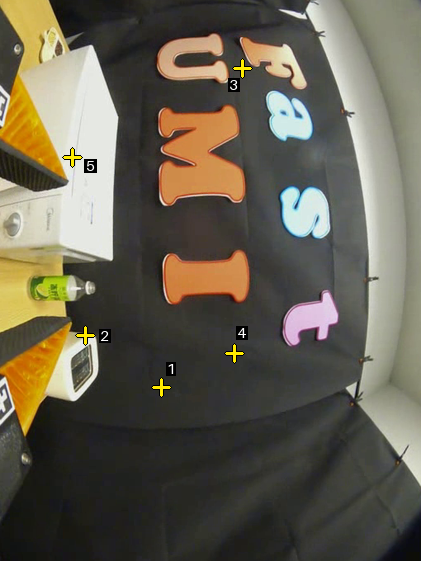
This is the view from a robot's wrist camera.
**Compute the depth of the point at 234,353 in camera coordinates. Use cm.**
91.8

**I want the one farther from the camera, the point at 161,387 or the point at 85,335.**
point at 161,387

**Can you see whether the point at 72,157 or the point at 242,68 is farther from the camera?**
point at 242,68

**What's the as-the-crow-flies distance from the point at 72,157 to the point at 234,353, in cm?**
82.0

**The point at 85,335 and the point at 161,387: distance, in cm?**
40.3

